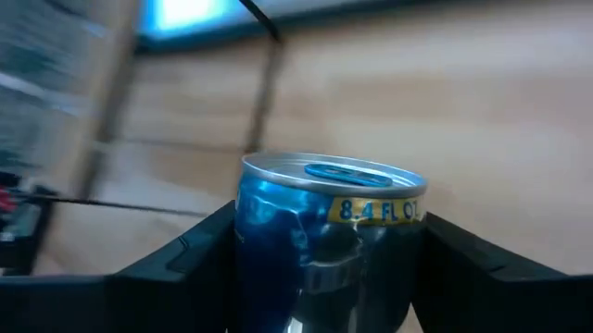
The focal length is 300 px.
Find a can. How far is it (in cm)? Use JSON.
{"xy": [330, 226], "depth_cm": 6.7}
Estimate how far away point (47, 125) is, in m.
0.201
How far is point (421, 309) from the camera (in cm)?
8.6
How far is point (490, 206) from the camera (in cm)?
19.2
